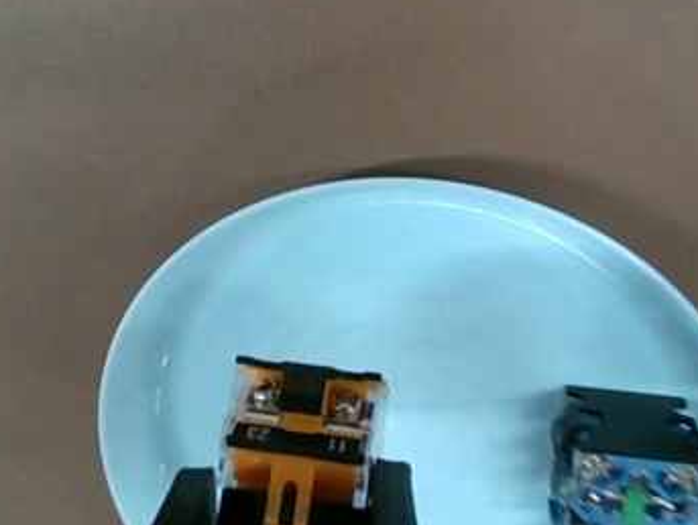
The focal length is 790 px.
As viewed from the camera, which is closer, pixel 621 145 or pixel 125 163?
pixel 621 145

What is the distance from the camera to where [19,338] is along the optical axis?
0.805 ft

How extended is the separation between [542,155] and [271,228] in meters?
0.07

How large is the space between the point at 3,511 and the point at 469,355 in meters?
0.18

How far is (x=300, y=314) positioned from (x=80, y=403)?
0.09 m

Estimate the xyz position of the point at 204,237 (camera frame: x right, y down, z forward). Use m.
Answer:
(-0.036, -0.007, 0.197)

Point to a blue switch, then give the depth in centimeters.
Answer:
[625,489], 19.7 centimeters

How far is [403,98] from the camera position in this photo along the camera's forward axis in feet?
0.63

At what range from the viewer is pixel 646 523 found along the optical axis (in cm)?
19.9

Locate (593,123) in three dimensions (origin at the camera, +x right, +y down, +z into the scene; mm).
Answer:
(58, -33, 186)

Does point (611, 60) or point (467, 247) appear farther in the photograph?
point (467, 247)

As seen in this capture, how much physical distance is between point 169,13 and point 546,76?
0.09 meters

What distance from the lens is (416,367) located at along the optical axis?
22.1 centimetres

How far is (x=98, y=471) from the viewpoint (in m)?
0.26

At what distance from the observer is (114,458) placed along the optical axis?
0.23 m

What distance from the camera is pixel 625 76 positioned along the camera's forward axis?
181 millimetres

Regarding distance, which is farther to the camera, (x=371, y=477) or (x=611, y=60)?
(x=611, y=60)

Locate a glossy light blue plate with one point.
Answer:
(499, 287)

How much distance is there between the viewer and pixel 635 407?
0.21 metres
